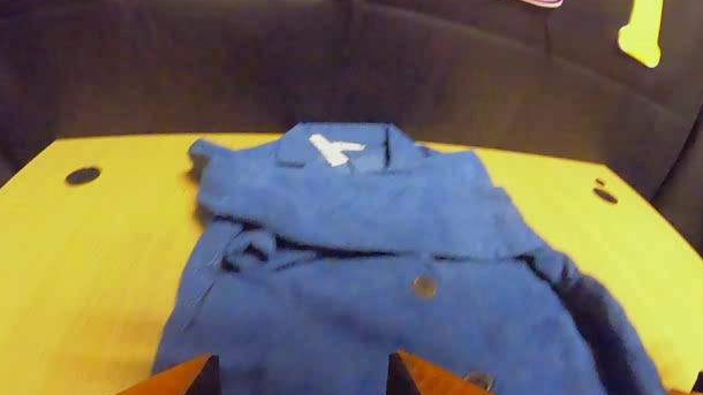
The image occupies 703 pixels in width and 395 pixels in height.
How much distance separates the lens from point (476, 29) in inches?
17.73

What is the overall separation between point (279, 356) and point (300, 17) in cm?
42.8

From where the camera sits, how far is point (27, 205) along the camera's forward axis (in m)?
0.332

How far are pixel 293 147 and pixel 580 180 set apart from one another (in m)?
0.496

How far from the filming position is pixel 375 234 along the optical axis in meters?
0.331

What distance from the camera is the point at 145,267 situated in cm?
28.0

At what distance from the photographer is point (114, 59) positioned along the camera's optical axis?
396mm

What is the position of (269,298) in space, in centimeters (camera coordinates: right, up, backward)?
(-6.3, -8.9, -27.0)

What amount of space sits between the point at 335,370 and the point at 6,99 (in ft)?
2.132

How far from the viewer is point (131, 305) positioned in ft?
0.790

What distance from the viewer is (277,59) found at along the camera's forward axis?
1.474 ft

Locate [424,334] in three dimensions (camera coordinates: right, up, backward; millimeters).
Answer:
(57, -113, -252)

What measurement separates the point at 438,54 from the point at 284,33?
0.213 meters

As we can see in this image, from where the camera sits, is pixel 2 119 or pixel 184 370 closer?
pixel 184 370

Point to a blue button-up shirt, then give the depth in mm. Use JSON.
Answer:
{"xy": [350, 294], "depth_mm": 283}

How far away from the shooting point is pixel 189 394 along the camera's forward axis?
0.097 meters

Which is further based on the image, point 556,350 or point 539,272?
point 539,272

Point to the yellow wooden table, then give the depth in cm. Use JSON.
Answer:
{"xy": [27, 294], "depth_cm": 22.2}

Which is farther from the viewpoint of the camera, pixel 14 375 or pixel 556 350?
pixel 556 350
